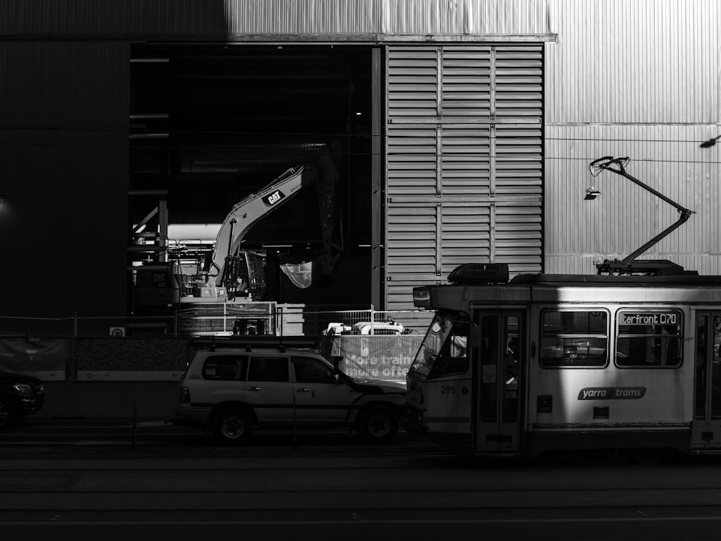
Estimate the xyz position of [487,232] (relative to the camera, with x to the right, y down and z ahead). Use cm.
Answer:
(467, -139, 3168)

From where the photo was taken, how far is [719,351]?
1242cm

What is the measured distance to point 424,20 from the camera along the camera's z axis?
30849 mm

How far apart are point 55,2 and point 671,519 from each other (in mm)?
28617

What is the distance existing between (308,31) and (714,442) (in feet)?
72.9

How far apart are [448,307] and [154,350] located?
10.5 m

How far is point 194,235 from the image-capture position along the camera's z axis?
147 feet

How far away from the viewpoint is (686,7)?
30253 millimetres

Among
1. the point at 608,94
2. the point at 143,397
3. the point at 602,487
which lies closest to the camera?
the point at 602,487

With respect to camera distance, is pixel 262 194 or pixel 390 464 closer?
pixel 390 464

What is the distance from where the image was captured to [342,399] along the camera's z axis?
15.5 metres

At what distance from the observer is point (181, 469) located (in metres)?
12.4

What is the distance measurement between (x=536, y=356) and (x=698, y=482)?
2655 mm

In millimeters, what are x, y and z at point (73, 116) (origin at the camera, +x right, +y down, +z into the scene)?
(-10238, -5475, 30955)

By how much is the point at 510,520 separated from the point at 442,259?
891 inches

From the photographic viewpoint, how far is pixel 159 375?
822 inches

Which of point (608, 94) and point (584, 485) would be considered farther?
point (608, 94)

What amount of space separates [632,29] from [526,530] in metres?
25.4

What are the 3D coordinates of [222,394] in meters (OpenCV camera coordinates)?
(-2.41, 2.18, 15.17)

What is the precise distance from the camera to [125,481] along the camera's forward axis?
11468mm

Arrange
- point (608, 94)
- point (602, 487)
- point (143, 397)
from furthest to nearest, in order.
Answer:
point (608, 94), point (143, 397), point (602, 487)

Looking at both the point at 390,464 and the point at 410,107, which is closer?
the point at 390,464

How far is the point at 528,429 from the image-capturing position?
1203 centimetres
